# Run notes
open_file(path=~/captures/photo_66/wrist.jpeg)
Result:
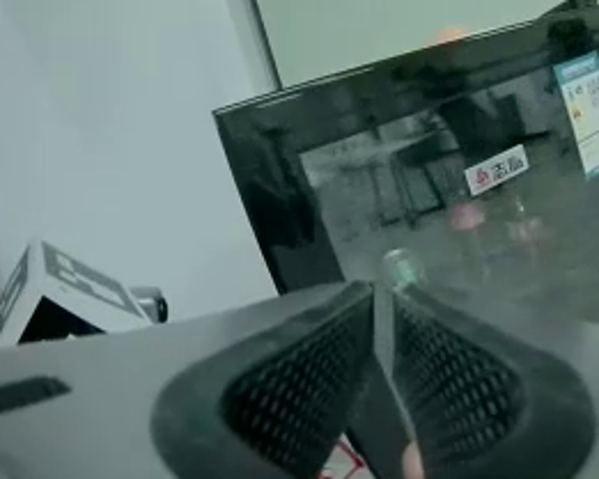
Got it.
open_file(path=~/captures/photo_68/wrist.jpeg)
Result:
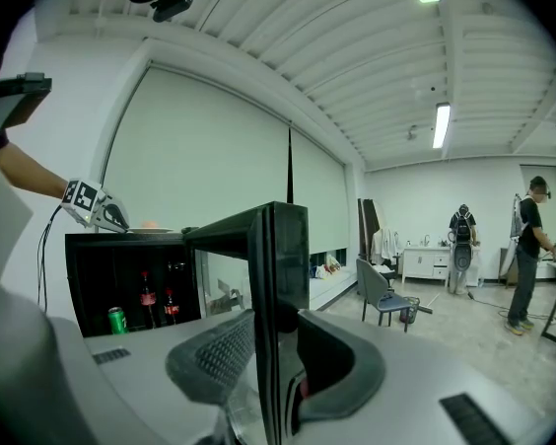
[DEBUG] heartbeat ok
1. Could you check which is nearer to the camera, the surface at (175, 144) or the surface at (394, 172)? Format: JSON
{"answer": "surface at (175, 144)"}
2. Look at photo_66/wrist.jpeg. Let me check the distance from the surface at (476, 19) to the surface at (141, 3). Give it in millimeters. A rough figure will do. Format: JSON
{"answer_mm": 1028}
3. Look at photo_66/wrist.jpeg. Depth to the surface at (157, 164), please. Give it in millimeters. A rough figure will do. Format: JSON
{"answer_mm": 975}
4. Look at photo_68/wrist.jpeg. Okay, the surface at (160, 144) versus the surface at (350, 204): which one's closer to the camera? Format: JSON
{"answer": "surface at (160, 144)"}
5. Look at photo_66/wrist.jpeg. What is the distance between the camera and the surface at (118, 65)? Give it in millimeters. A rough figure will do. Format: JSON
{"answer_mm": 902}
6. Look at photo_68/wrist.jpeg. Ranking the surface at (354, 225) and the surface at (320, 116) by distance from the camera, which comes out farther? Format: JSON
{"answer": "surface at (354, 225)"}
